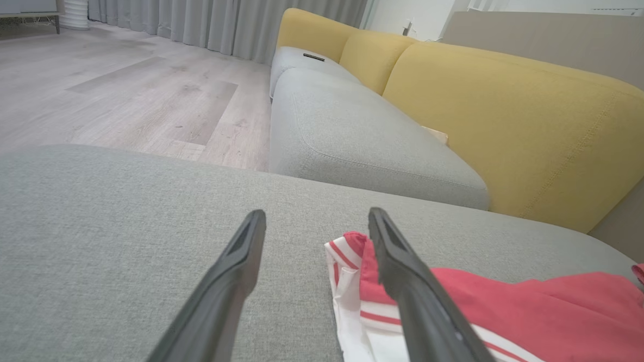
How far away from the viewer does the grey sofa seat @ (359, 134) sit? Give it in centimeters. Close to 67.8 cm.
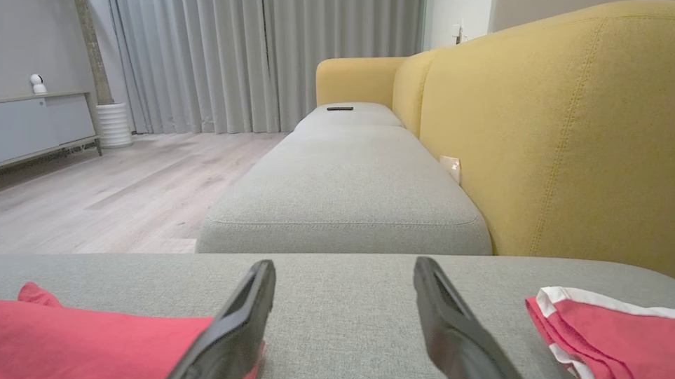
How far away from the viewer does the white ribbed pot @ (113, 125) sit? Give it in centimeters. Close to 313.4 cm.
